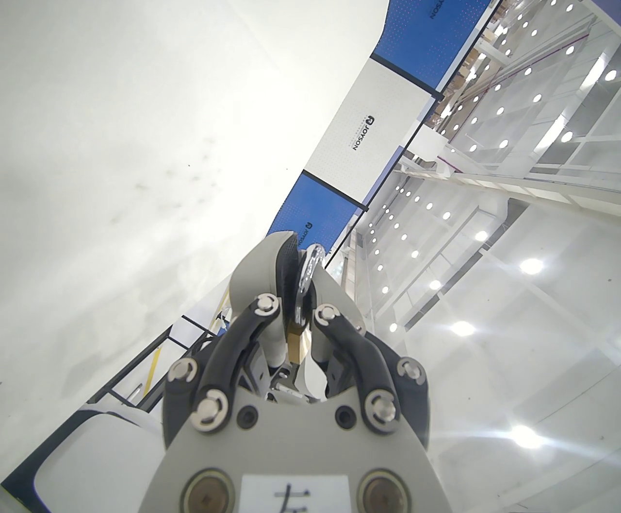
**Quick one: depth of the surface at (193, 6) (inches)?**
3.6 inches

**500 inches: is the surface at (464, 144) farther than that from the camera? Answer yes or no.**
no

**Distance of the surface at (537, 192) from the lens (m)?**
5.531 meters

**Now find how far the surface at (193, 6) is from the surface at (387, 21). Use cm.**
297.7 centimeters

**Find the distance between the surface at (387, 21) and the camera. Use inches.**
79.6 inches

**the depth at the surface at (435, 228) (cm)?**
953.0 centimeters

